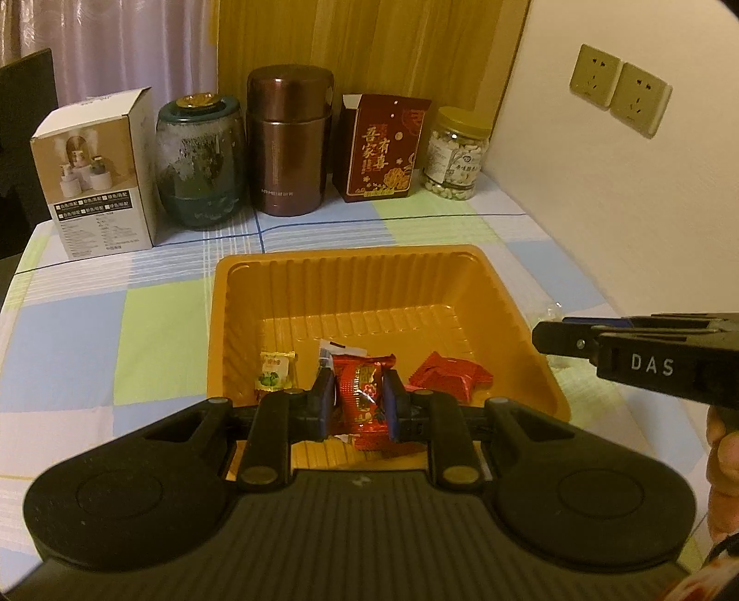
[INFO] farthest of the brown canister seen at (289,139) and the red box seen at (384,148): red box
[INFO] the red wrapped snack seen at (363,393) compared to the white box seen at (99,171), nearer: red wrapped snack
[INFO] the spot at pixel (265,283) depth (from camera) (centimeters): 32.0
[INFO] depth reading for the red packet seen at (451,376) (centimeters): 28.5
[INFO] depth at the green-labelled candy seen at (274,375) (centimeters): 28.4
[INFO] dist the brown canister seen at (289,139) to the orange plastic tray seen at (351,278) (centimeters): 19.9
